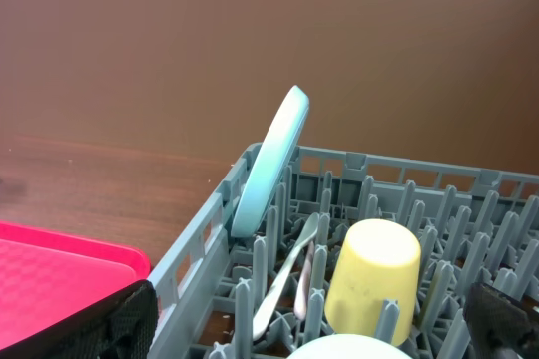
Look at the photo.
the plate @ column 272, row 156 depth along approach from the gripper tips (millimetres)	193
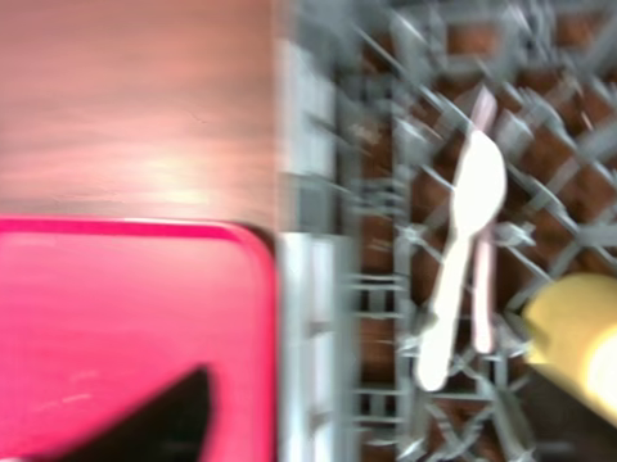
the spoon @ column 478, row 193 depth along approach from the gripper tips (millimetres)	151
